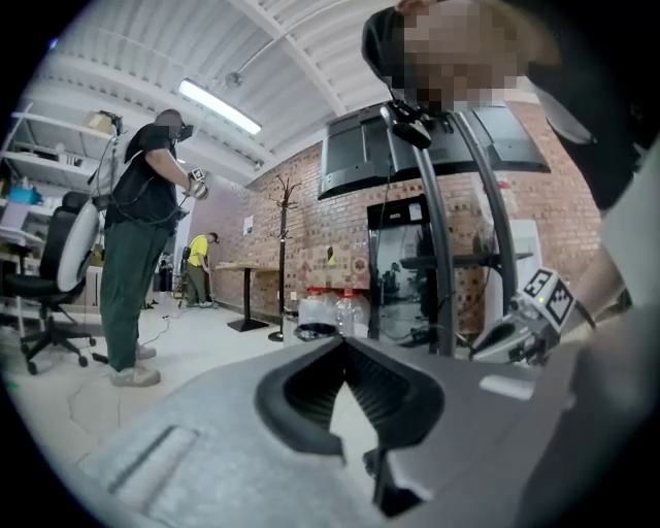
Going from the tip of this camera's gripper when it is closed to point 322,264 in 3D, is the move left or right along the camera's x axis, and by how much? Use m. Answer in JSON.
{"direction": "left", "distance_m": 0.099}

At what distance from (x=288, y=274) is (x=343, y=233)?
81.1 centimetres

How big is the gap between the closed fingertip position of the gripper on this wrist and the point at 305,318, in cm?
94.5

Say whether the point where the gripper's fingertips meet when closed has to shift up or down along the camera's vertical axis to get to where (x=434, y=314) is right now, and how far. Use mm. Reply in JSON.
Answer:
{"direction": "down", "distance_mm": 219}

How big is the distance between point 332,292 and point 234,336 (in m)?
1.070

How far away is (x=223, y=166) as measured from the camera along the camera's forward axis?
2038mm

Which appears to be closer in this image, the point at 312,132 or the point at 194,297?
the point at 312,132

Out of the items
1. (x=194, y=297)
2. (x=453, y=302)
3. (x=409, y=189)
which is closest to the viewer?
(x=453, y=302)

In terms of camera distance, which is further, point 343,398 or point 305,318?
point 305,318

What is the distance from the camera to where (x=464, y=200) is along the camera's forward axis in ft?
3.201

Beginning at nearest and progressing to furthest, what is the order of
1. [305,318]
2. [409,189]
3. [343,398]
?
[343,398], [305,318], [409,189]

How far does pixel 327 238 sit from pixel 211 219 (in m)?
3.672

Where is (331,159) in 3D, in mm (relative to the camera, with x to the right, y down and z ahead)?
(-21, -568, 762)

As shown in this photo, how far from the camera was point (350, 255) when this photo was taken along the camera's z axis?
38.86 inches

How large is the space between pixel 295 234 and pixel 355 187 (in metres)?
1.238

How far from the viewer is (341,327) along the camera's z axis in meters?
0.880

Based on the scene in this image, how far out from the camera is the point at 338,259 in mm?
1023

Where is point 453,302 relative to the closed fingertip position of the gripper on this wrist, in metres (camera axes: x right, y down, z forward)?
(0.313, 0.055, 0.250)

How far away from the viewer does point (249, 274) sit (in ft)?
5.560

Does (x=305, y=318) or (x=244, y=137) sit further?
(x=244, y=137)

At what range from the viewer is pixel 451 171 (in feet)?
1.598

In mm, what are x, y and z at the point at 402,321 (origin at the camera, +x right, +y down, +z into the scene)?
(380, 329, 812)

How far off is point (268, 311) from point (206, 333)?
0.792 meters

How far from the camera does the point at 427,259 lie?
43.8 cm

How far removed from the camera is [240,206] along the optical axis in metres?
2.587

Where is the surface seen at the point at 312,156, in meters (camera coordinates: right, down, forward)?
(-0.291, -1.392, 1.789)

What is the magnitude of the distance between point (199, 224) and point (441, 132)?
5965 mm
